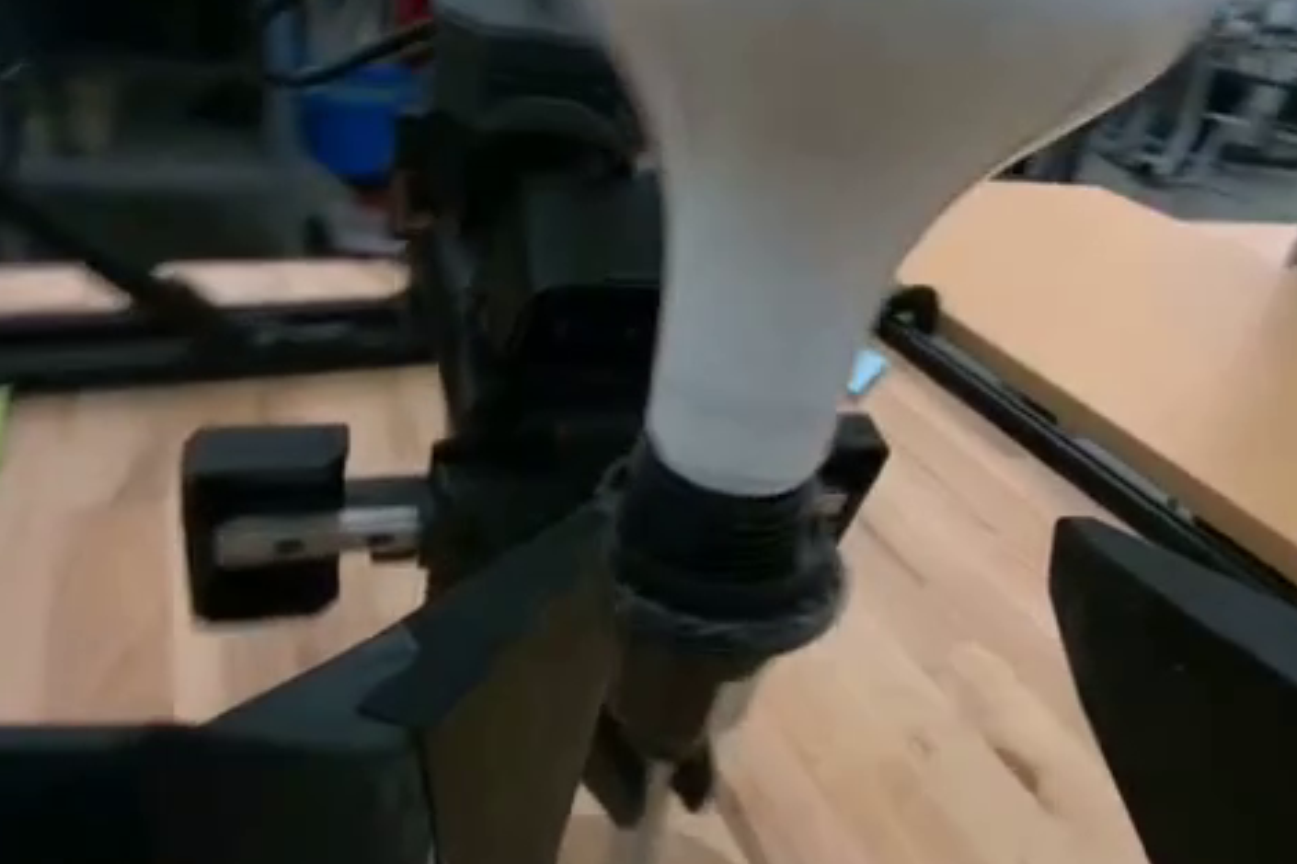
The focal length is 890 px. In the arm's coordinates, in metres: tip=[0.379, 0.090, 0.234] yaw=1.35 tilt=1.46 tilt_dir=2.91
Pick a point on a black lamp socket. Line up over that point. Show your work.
Black lamp socket: pixel (716, 564)
Spot straight below the gripper: below the image
Offset right in the image: about -0.014 m
Offset up in the image: about 0.038 m
Image right, in the arm's axes = (cos(yaw), sin(yaw)) = (cos(1.35), sin(1.35)) = (0.219, 0.976)
Image up, in the arm's axes = (-sin(yaw), cos(yaw)) = (-0.976, 0.219)
Move = offset right * image right + offset up * image up = -0.014 * (0.219, 0.976) + 0.038 * (-0.976, 0.219) = (-0.040, -0.005) m
Goal = tip + move = (0.379, 0.090) + (-0.040, -0.005) = (0.339, 0.085) m
Length of the move = sqrt((-0.040)^2 + (-0.005)^2) = 0.040 m
Lined up already (within 0.02 m)? 0.040 >= 0.02, so no
